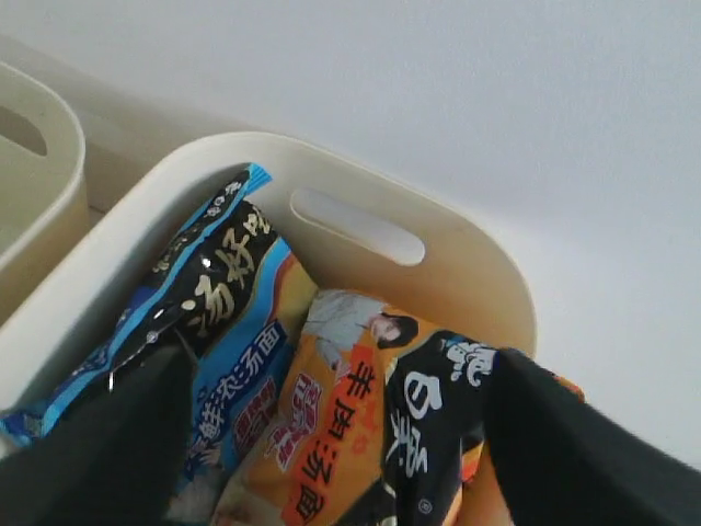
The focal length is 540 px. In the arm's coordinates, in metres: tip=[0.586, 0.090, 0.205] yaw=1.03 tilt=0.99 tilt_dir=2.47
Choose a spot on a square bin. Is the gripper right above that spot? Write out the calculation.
Square bin: at (32, 174)
Spot straight below the gripper: (279, 492)
Gap right in the image ≈ -0.142 m
Gap up in the image ≈ 0.151 m
Image right, in the arm's axes = (cos(yaw), sin(yaw)) = (cos(1.03), sin(1.03)) = (0.515, 0.857)
Image up, in the arm's axes = (-sin(yaw), cos(yaw)) = (-0.857, 0.515)
Move = gap right * image right + gap up * image up = -0.142 * (0.515, 0.857) + 0.151 * (-0.857, 0.515) = (-0.203, -0.044) m
New position = tip + move = (0.586, 0.090) + (-0.203, -0.044) = (0.383, 0.046) m
Length of the move = sqrt((-0.203)^2 + (-0.044)^2) = 0.208 m
Lined up (within 0.02 m)? 0.208 >= 0.02, so no
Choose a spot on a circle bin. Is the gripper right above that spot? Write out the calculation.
Circle bin: at (459, 224)
Spot straight below the gripper: (279, 492)
Gap right in the image ≈ 0.067 m
Gap up in the image ≈ 0.106 m
Image right, in the arm's axes = (cos(yaw), sin(yaw)) = (cos(1.03), sin(1.03)) = (0.515, 0.857)
Image up, in the arm's axes = (-sin(yaw), cos(yaw)) = (-0.857, 0.515)
Move = gap right * image right + gap up * image up = 0.067 * (0.515, 0.857) + 0.106 * (-0.857, 0.515) = (-0.056, 0.112) m
New position = tip + move = (0.586, 0.090) + (-0.056, 0.112) = (0.530, 0.202) m
Length of the move = sqrt((-0.056)^2 + 0.112^2) = 0.125 m
Lined up (within 0.02 m)? 0.125 >= 0.02, so no
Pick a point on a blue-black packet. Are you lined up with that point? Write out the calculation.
Blue-black packet: at (225, 297)
Spot straight below the gripper: (279, 492)
Gap right in the image ≈ -0.032 m
Gap up in the image ≈ 0.072 m
Image right, in the arm's axes = (cos(yaw), sin(yaw)) = (cos(1.03), sin(1.03)) = (0.515, 0.857)
Image up, in the arm's axes = (-sin(yaw), cos(yaw)) = (-0.857, 0.515)
Move = gap right * image right + gap up * image up = -0.032 * (0.515, 0.857) + 0.072 * (-0.857, 0.515) = (-0.078, 0.010) m
New position = tip + move = (0.586, 0.090) + (-0.078, 0.010) = (0.508, 0.100) m
Length of the move = sqrt((-0.078)^2 + 0.010^2) = 0.079 m
Lined up (within 0.02 m)? 0.079 >= 0.02, so no
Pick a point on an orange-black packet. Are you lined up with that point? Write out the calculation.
Orange-black packet: at (352, 416)
Spot straight below the gripper: (279, 492)
Gap right in the image ≈ 0.024 m
Gap up in the image ≈ 0.024 m
Image right, in the arm's axes = (cos(yaw), sin(yaw)) = (cos(1.03), sin(1.03)) = (0.515, 0.857)
Image up, in the arm's axes = (-sin(yaw), cos(yaw)) = (-0.857, 0.515)
Move = gap right * image right + gap up * image up = 0.024 * (0.515, 0.857) + 0.024 * (-0.857, 0.515) = (-0.008, 0.033) m
New position = tip + move = (0.586, 0.090) + (-0.008, 0.033) = (0.578, 0.123) m
Length of the move = sqrt((-0.008)^2 + 0.033^2) = 0.034 m
Lined up (within 0.02 m)? 0.034 >= 0.02, so no
